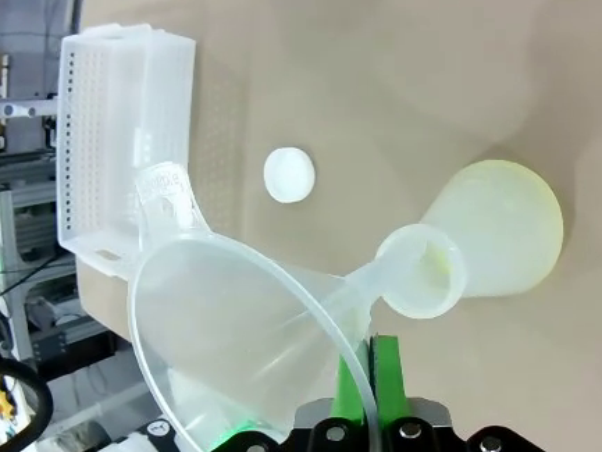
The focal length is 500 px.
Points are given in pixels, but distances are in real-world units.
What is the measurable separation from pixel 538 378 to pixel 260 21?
42.5 cm

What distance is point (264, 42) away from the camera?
48.3 centimetres

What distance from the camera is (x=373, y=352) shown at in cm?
14.0

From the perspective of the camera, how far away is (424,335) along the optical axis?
0.43m

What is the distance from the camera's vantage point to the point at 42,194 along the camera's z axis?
154.2cm

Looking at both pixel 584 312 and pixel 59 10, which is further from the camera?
pixel 59 10

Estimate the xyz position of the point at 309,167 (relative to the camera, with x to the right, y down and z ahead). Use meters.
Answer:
(0.007, -0.054, 0.467)

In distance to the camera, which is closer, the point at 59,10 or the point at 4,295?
the point at 4,295

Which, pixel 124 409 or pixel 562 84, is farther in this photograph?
pixel 124 409

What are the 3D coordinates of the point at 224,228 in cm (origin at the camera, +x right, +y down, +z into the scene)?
(-8.5, 0.3, 55.5)

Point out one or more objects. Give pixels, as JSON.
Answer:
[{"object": "funnel", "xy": [232, 313]}]

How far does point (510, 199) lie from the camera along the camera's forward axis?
300 mm

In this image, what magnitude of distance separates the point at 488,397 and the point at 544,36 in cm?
30.1

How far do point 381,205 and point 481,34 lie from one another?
0.17 meters

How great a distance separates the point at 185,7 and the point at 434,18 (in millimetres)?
311

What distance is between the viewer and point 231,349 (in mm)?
180

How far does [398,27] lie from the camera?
395mm

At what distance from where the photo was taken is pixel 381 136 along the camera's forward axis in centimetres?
42.2
